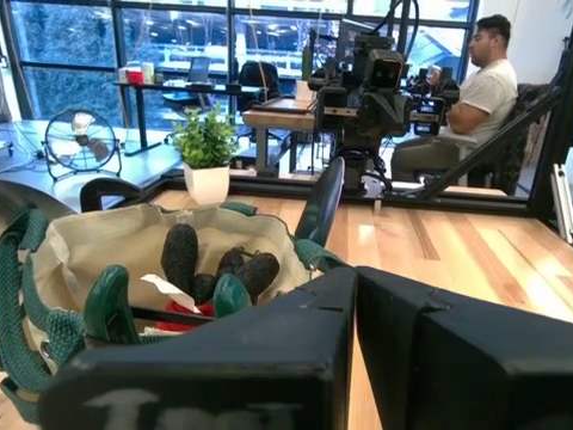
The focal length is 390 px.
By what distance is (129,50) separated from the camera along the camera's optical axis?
4.488 metres

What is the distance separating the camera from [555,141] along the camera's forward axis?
644 mm

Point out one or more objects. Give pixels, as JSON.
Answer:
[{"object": "dark-handled garden tools", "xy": [179, 258]}]

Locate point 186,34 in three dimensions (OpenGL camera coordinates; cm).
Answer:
(-108.6, 198.7, -434.9)

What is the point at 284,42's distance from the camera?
4.205 metres

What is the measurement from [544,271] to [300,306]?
0.566 m

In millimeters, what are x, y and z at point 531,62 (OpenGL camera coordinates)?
(2271, 1412, -3385)

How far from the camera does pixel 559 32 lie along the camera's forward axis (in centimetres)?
327.5

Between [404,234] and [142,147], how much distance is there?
4.170m

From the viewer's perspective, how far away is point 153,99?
4431mm

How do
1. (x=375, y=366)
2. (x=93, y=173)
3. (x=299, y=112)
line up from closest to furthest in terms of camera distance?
(x=375, y=366) → (x=299, y=112) → (x=93, y=173)

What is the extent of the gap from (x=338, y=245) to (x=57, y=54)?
5193 millimetres

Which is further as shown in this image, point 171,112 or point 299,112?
point 171,112

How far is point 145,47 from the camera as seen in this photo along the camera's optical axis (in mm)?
4457

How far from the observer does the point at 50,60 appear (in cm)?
463.9

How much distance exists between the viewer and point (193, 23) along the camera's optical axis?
4308 mm

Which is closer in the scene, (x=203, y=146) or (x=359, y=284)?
(x=359, y=284)

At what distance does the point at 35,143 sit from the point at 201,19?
83.81 inches
